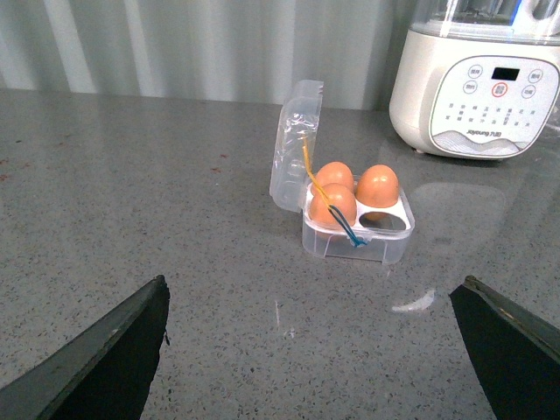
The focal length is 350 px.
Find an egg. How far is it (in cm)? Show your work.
Location: (335, 172)
Endpoints: (318, 172), (353, 178)
Span in the image = √((353 - 318)² + (178 - 172)²) = 36 px
Physical span ≈ 3.5 cm
Depth = focal length · physical span / span in the image = 350 · 3.5 / 36 = 34.0 cm
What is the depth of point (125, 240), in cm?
33.4
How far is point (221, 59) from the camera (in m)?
0.722
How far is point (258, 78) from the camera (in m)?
0.738
